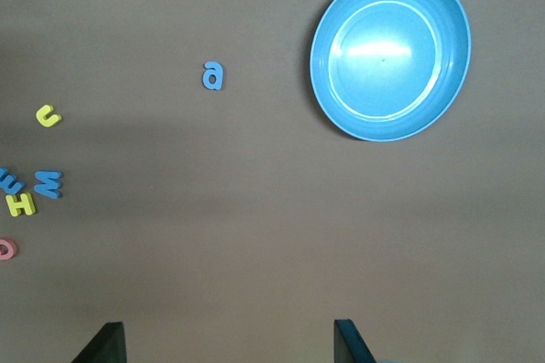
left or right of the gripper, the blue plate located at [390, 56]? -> Right
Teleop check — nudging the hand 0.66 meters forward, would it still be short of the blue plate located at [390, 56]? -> No
